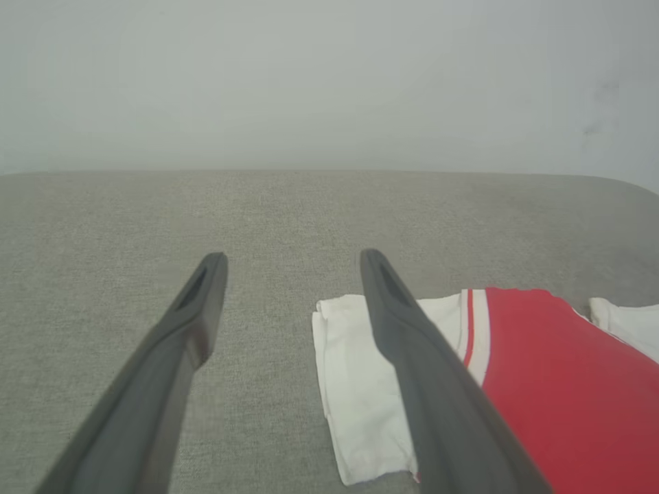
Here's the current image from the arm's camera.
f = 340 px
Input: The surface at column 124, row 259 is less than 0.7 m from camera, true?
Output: yep
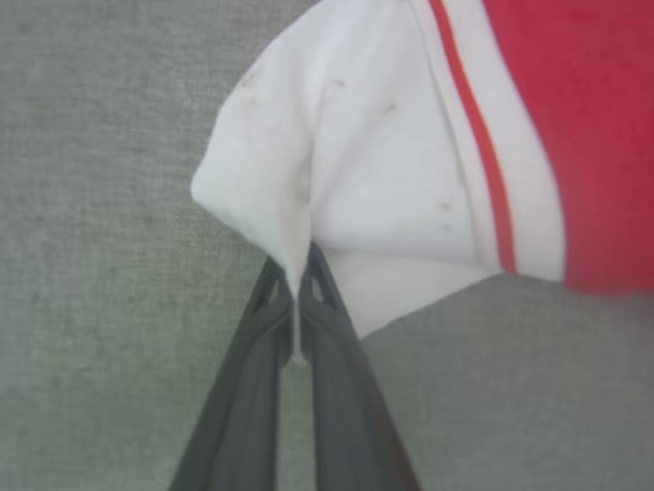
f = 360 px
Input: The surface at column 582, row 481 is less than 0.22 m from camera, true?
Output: yep
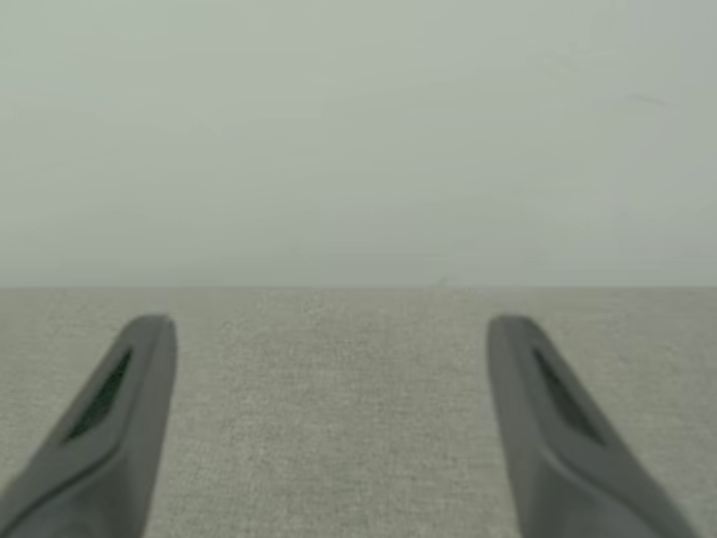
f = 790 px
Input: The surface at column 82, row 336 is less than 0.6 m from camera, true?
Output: yep
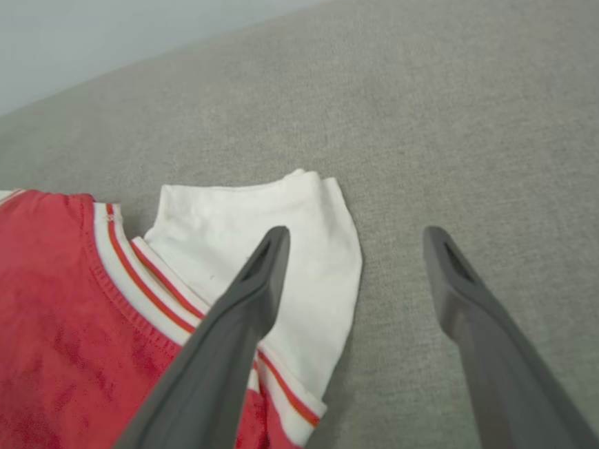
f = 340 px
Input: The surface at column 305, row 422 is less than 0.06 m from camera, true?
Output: nope
